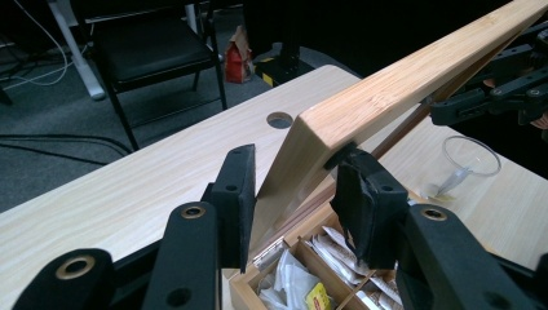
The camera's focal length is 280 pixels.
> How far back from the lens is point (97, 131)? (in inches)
approx. 52.8 inches
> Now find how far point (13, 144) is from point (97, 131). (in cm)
approx. 34.0 centimetres
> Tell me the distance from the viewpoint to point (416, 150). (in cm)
approx. 48.9 centimetres
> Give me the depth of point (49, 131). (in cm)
approx. 132.0 centimetres
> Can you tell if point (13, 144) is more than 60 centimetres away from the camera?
yes
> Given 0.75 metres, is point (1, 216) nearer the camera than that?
yes
